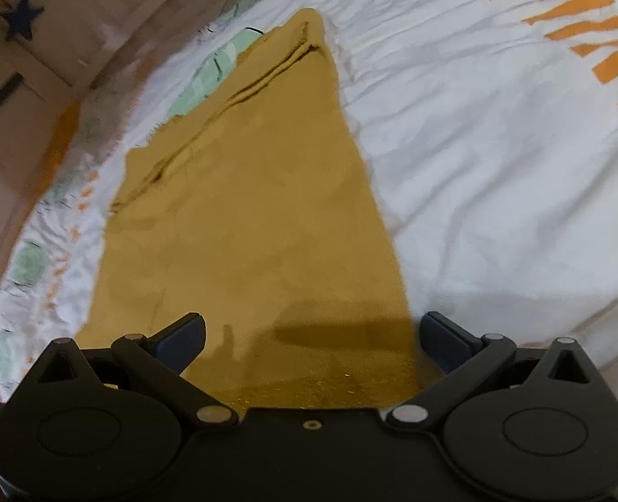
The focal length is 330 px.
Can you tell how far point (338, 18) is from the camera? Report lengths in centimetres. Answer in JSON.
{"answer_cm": 31.6}
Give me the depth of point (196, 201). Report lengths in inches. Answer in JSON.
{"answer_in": 11.3}
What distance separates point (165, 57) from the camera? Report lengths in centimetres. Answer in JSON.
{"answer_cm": 85.1}
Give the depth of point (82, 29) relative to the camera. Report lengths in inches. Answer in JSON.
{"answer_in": 35.7}
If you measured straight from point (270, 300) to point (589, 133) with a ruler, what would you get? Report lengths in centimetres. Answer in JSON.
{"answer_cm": 18.4}
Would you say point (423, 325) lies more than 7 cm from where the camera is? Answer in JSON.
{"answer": true}
